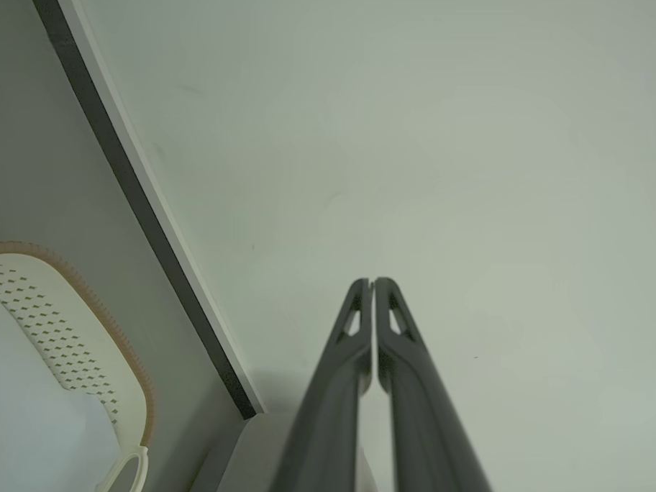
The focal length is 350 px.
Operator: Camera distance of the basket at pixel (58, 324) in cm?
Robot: Roughly 42.3 centimeters
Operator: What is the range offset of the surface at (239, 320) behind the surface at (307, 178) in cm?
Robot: Roughly 21.3 centimeters
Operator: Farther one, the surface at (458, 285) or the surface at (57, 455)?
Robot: The surface at (458, 285)
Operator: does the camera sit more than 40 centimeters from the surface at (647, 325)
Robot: Yes
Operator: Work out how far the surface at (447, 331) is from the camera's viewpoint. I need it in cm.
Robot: Roughly 70.3 centimeters
